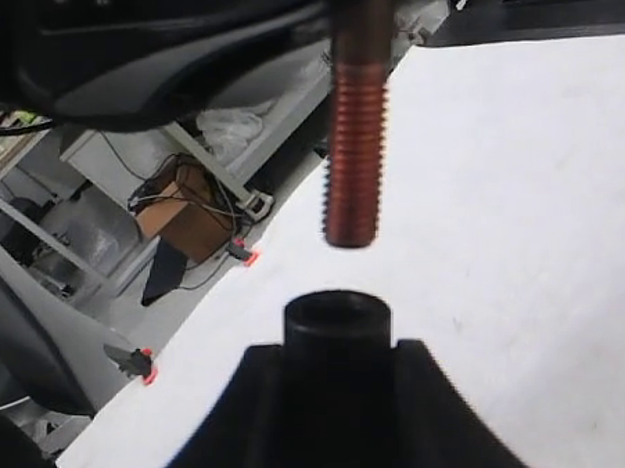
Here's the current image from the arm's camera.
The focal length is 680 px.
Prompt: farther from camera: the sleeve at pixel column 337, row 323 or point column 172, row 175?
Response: Point column 172, row 175.

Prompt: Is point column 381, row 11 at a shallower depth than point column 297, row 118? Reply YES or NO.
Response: YES.

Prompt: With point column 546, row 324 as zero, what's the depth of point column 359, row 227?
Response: Roughly -0.303 metres.

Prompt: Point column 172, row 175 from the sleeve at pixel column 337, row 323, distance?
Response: Roughly 2.396 metres.

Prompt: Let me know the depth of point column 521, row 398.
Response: Roughly 0.398 metres.

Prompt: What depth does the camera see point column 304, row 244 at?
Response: Roughly 0.668 metres.

